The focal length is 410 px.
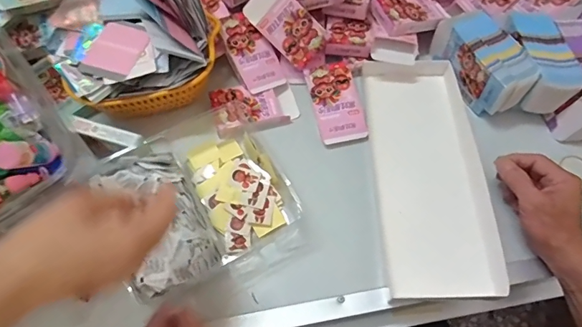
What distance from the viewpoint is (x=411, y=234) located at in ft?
1.716

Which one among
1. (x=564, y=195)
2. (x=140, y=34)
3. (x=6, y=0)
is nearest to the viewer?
(x=564, y=195)

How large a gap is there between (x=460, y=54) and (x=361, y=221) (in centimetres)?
27.3

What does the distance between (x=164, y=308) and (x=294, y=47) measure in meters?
0.380

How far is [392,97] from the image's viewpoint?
0.622m

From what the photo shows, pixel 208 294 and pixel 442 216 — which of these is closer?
pixel 208 294

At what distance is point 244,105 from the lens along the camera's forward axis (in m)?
0.579

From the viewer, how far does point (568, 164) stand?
57.2 cm

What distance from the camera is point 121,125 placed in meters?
0.573

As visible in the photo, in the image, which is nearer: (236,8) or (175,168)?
(175,168)

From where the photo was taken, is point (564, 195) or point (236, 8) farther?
point (236, 8)

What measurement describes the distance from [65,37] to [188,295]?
367mm

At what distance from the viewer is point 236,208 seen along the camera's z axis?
0.511 m

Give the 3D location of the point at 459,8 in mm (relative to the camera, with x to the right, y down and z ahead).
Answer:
(262, -241, 642)

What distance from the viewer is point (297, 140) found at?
0.571m

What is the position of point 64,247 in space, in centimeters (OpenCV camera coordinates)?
(-14.5, 5.4, 26.3)

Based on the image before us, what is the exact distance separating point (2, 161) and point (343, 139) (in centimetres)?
38.7

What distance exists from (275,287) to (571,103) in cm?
46.0

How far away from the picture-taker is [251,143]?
544 mm

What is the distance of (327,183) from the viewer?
0.548m

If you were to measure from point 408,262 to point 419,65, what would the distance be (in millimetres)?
290

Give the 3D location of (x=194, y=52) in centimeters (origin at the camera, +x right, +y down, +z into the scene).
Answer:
(-12.1, -13.9, 51.6)

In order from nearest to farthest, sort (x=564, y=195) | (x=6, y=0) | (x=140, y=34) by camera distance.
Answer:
(x=564, y=195) < (x=140, y=34) < (x=6, y=0)
